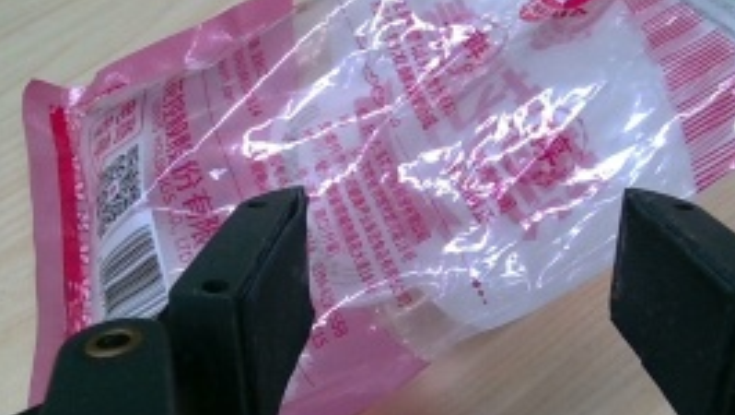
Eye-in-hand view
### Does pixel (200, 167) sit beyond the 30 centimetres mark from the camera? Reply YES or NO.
NO.

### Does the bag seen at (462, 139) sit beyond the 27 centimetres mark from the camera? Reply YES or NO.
NO.

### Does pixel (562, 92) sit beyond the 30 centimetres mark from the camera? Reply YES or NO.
NO.

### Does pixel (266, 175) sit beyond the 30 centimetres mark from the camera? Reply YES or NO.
NO.

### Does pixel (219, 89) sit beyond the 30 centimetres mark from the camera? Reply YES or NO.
NO.

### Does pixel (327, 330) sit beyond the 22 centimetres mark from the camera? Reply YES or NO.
NO.

